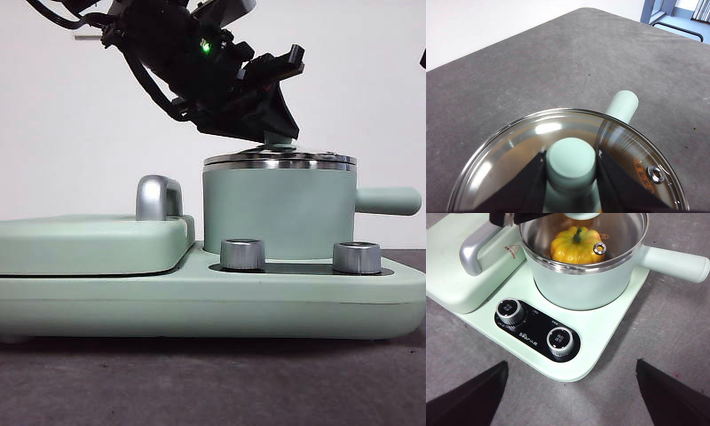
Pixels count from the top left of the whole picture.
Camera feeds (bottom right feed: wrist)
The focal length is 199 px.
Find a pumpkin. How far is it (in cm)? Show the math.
Pixel: (575, 246)
Opposite edges: (550, 245), (594, 245)
Apparent size = 594 - 550 = 44 px
Real size ~ 6.2 cm
Depth = focal length * real size / apparent size = 199 * 6.2 / 44 = 28.0 cm
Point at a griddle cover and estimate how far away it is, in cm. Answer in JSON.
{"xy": [448, 266], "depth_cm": 29.6}
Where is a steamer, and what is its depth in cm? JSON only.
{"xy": [581, 279], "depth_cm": 22.7}
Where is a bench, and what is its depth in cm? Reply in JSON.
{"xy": [674, 310], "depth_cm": 34.6}
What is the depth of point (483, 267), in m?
0.29
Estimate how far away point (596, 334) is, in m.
0.27
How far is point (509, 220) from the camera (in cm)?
20.5
